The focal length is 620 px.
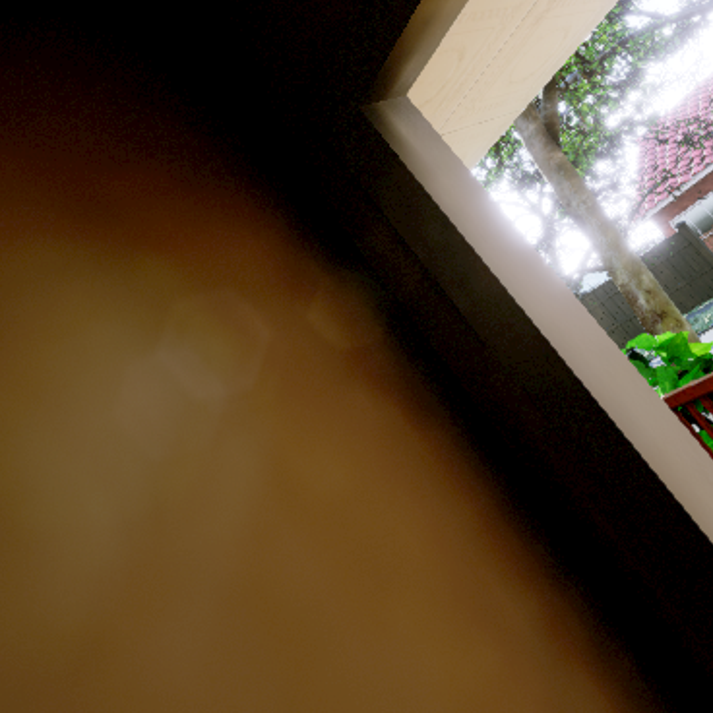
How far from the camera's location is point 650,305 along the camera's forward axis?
10020 millimetres

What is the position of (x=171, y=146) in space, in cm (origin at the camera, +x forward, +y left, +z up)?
(131, 41, 47)

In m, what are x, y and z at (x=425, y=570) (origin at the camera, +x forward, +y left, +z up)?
(1.14, -0.11, -0.38)

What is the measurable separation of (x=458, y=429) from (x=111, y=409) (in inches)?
27.2

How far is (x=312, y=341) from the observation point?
125 cm

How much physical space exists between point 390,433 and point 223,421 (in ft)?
1.10

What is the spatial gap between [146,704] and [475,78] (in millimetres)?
3273

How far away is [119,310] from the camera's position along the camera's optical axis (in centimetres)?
108

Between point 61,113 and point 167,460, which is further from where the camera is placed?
point 61,113

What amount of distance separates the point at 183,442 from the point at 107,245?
0.41 m

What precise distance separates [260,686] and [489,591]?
1.50ft

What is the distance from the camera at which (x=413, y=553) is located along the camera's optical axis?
1.14m

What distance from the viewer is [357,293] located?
1.36m

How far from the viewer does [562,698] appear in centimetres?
115

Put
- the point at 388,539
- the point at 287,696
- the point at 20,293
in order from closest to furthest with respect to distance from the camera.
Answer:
the point at 287,696 → the point at 20,293 → the point at 388,539

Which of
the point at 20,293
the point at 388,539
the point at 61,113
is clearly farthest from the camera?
the point at 61,113

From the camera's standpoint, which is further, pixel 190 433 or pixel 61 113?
pixel 61 113

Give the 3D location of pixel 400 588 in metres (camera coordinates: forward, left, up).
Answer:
(1.10, -0.07, -0.39)

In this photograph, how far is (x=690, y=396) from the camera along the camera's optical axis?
3.16 m

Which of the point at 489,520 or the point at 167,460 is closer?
the point at 167,460

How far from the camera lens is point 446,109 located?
3423mm

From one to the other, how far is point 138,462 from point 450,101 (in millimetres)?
2970

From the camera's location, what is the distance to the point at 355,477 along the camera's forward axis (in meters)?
1.16
